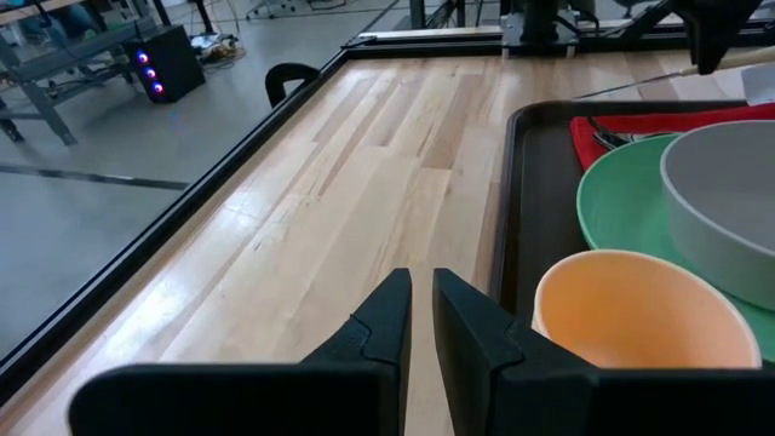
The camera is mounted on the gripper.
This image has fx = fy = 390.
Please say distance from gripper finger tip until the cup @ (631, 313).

169 mm

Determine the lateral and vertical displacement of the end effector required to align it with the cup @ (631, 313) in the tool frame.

right by 125 mm, down by 68 mm

